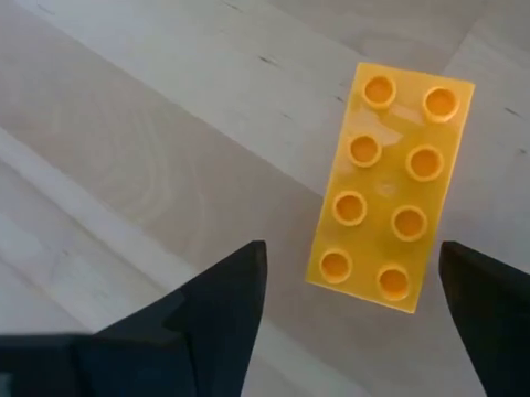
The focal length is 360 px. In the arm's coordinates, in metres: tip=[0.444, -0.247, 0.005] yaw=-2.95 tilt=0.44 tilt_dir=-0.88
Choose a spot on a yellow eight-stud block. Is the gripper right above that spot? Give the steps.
Yellow eight-stud block: pixel (392, 189)
Where the gripper would land: (351, 258)
Error right in the picture ~ 0.012 m
Error up in the picture ~ 0.021 m
Picture right, in the arm's axes = (cos(yaw), sin(yaw)) = (cos(-2.95), sin(-2.95)) = (-0.982, -0.190)
Picture up, in the arm's axes = (-sin(yaw), cos(yaw)) = (0.190, -0.982)
Move = error right * picture right + error up * picture up = 0.012 * (-0.982, -0.190) + 0.021 * (0.190, -0.982) = (-0.008, -0.023) m
New position = tip + move = (0.444, -0.247) + (-0.008, -0.023) = (0.436, -0.270) m
Length of the move = sqrt((-0.008)**2 + (-0.023)**2) = 0.024 m
Lined up (within 0.02 m)? 0.024 >= 0.02, so no
